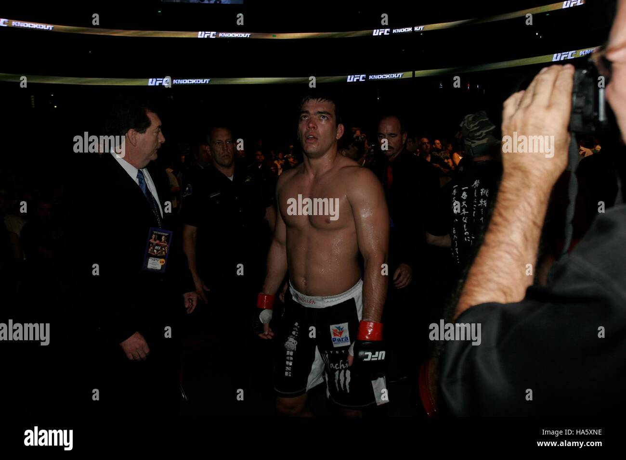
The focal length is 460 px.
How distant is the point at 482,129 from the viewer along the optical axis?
264 cm

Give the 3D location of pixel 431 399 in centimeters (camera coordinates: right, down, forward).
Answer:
(23, 33, 91)

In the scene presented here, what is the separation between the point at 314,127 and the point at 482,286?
7.93 ft

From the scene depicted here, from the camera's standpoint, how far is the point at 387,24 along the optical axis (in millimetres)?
16109

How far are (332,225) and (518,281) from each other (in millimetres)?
2197

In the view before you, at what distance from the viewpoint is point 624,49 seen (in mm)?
633

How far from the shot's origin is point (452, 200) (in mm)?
2754

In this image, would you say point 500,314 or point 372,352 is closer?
point 500,314

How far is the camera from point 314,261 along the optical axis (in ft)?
9.90

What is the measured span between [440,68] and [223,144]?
1454 cm

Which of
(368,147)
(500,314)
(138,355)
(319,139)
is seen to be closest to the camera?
(500,314)

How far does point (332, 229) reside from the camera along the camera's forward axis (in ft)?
9.77

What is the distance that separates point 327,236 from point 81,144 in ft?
5.31

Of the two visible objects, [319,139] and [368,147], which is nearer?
[319,139]

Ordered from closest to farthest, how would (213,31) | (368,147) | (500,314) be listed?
(500,314)
(368,147)
(213,31)

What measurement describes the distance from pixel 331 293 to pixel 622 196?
7.60 ft

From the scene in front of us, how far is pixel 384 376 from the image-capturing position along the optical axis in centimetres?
280

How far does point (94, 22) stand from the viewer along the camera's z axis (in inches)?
545

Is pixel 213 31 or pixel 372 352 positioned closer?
pixel 372 352

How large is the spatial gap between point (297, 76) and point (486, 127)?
51.7ft

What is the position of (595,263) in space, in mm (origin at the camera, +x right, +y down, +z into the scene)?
(376, 45, 617)

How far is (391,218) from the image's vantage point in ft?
14.2

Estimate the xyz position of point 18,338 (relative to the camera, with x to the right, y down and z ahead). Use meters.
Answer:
(-2.60, 0.96, 4.09)
